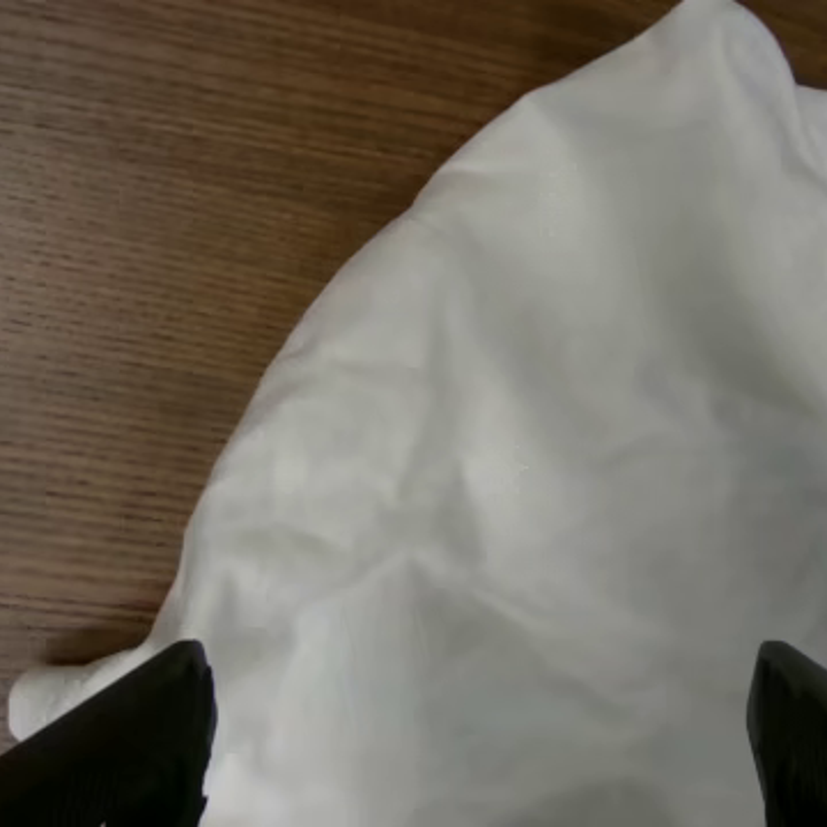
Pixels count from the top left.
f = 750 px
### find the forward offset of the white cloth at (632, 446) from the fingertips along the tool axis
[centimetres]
approximately 10.0 cm

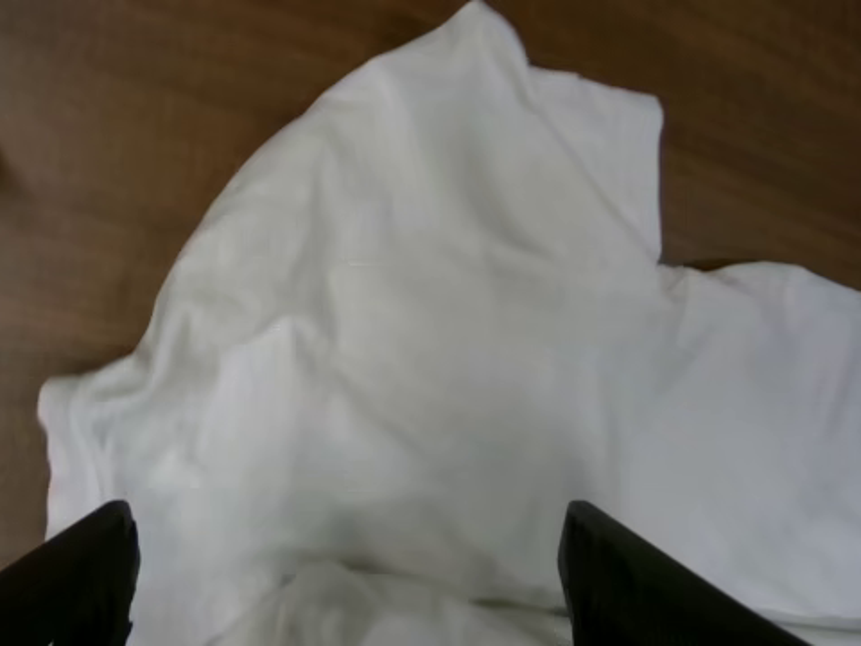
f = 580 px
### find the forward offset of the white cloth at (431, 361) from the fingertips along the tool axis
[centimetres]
approximately 14.2 cm

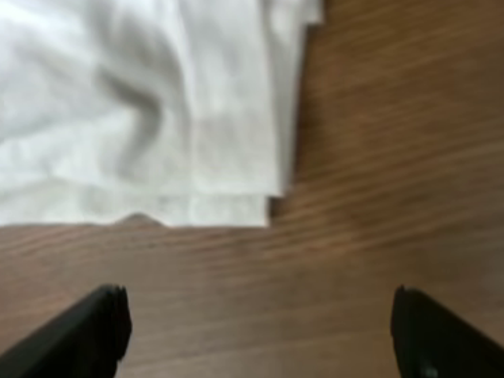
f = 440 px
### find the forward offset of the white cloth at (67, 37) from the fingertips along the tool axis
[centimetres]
approximately 8.2 cm

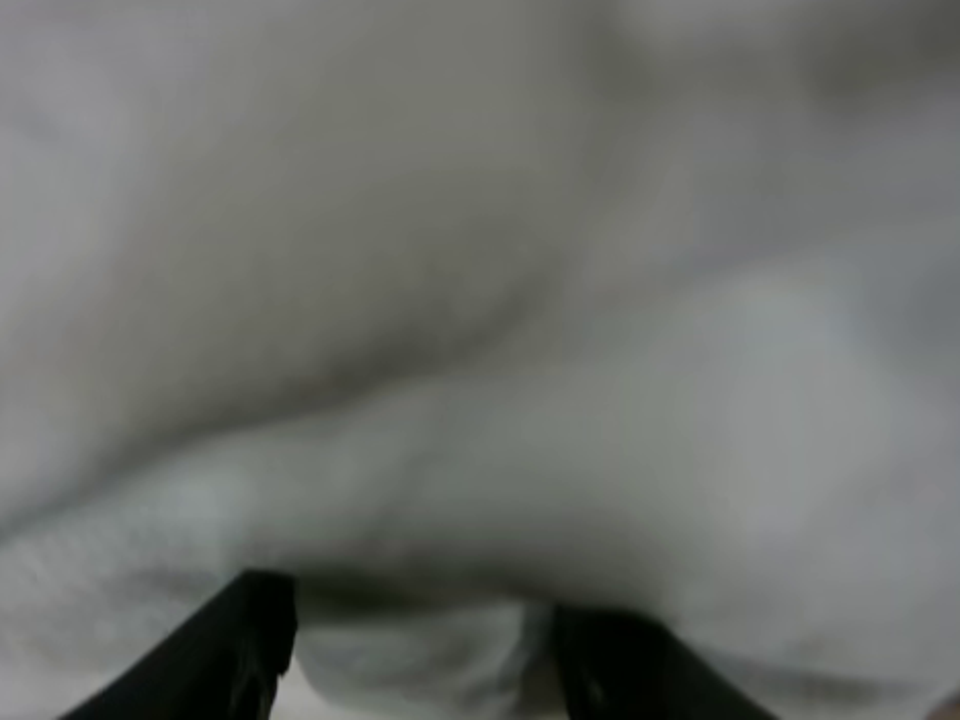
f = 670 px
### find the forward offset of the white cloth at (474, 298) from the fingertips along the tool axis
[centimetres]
approximately 0.9 cm

